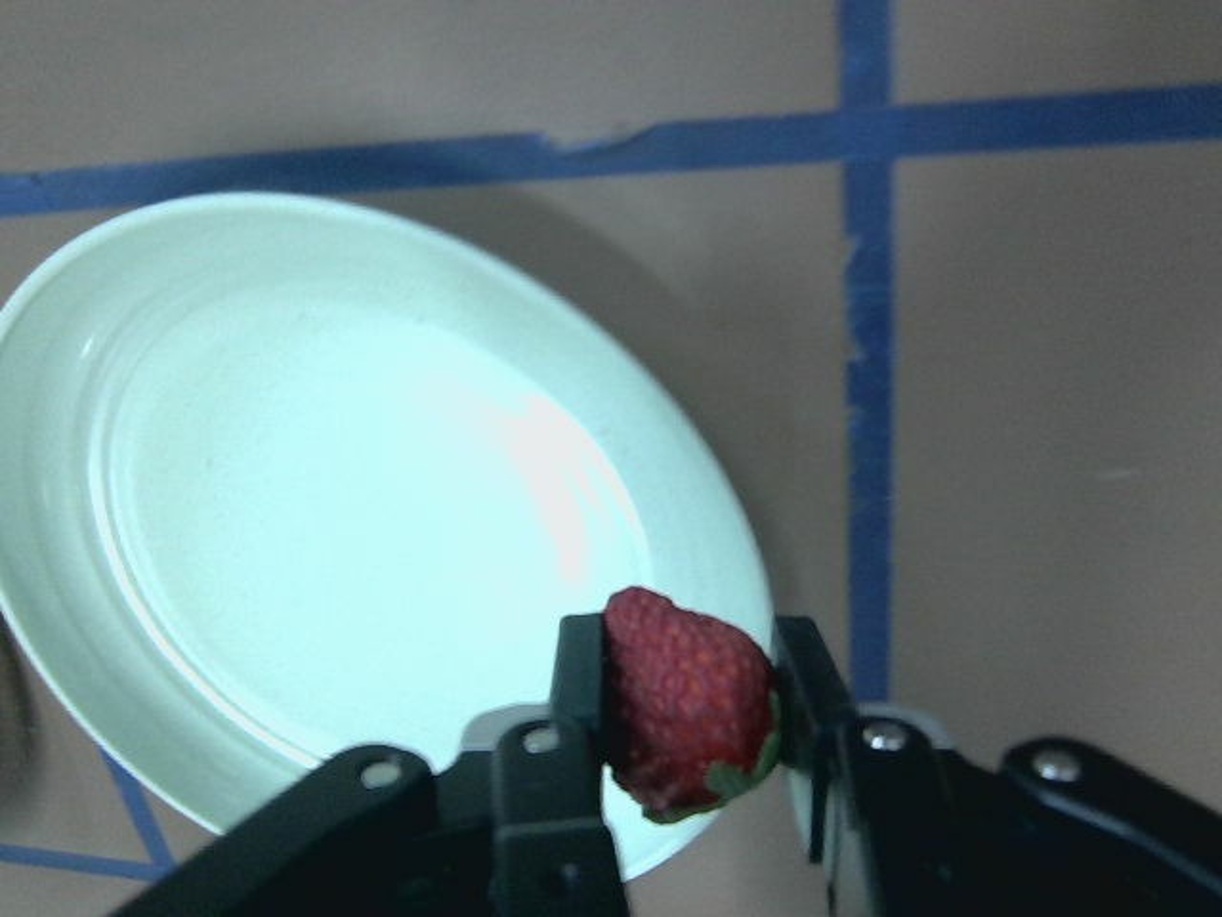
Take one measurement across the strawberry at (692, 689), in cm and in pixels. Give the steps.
Actual span ≈ 3.0 cm
Endpoints: (692, 612), (692, 812)
Span in pixels = 812 - 612 = 200 px
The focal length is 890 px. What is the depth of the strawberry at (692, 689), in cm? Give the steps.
Depth = focal length · actual span / span in pixels = 890 · 3.0 / 200 = 13.3 cm
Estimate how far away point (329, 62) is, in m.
0.181
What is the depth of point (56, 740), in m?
0.295
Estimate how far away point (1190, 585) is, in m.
0.196
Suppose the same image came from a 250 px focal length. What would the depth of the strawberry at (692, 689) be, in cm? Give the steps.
Depth = focal length · actual span / span in pixels = 250 · 3.0 / 200 = 3.8 cm
